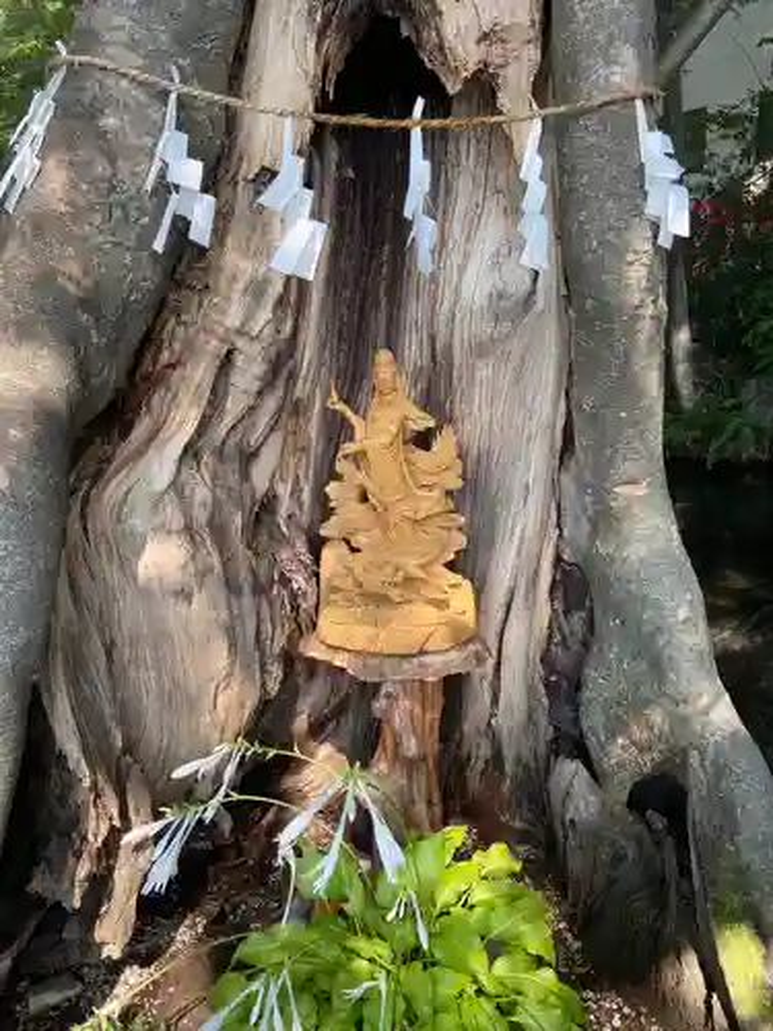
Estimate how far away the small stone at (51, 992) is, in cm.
187.4
